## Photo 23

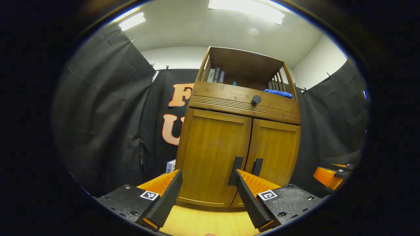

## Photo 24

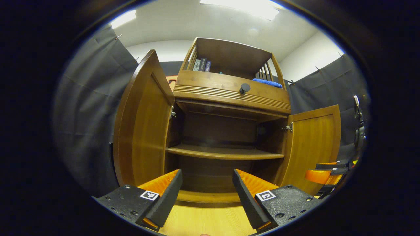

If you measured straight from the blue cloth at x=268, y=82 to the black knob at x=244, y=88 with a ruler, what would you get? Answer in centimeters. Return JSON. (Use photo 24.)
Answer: {"value_cm": 20.2}
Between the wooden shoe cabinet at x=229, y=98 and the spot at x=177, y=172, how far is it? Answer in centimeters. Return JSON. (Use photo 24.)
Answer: {"value_cm": 34.8}
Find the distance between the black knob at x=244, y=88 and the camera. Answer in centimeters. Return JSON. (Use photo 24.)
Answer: {"value_cm": 37.6}
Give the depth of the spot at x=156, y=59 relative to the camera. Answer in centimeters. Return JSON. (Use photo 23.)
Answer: {"value_cm": 165.4}
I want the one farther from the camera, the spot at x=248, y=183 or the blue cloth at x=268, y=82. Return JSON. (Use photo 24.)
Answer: {"value": "blue cloth at x=268, y=82"}
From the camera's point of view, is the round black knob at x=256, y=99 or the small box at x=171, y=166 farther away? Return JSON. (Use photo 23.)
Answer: {"value": "small box"}
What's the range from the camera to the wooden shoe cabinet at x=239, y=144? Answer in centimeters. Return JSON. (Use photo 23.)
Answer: {"value_cm": 39.3}
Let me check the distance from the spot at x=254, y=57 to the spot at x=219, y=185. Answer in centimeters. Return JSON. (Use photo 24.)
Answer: {"value_cm": 113.2}
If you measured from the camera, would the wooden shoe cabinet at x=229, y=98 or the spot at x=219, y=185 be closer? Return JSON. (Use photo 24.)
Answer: {"value": "wooden shoe cabinet at x=229, y=98"}
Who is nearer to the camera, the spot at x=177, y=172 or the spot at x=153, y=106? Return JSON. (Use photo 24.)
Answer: {"value": "spot at x=177, y=172"}
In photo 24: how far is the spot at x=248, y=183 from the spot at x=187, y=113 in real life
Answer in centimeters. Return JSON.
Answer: {"value_cm": 65.2}
